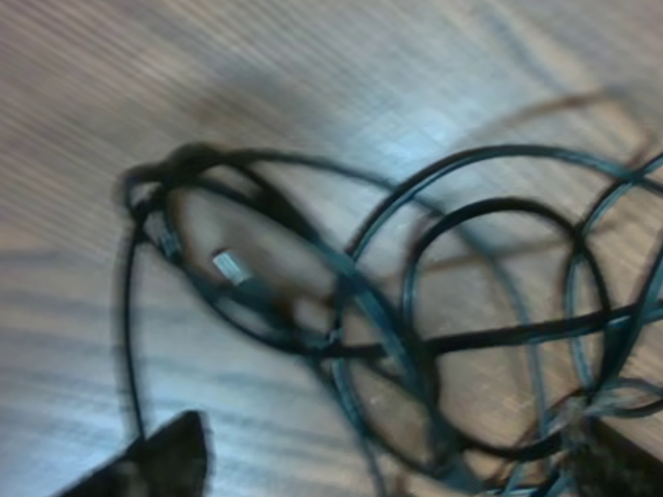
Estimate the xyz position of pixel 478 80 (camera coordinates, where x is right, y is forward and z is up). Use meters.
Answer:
(0.058, 0.196, 0.066)

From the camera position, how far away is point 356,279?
0.203m

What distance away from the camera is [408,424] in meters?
0.214

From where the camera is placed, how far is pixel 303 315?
0.204m

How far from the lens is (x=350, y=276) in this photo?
0.203 m

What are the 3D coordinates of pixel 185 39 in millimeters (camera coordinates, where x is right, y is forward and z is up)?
(-50, 187, 73)

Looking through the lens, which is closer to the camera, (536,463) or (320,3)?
(320,3)

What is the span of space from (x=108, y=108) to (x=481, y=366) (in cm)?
17.4

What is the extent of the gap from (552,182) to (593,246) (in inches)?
1.36

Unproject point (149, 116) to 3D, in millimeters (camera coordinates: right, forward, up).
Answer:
(-63, 190, 46)

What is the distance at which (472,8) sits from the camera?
19.2cm

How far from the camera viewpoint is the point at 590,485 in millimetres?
80

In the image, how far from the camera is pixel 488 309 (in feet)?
0.686

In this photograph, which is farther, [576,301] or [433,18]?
[576,301]

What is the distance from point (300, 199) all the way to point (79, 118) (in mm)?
80

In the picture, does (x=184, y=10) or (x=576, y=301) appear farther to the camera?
(x=576, y=301)

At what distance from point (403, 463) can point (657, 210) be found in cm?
15.7

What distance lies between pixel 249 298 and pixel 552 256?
0.126 meters

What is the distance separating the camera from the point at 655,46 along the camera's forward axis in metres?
0.199

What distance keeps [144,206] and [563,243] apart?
0.167 m

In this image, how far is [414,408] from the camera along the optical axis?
21.3 centimetres
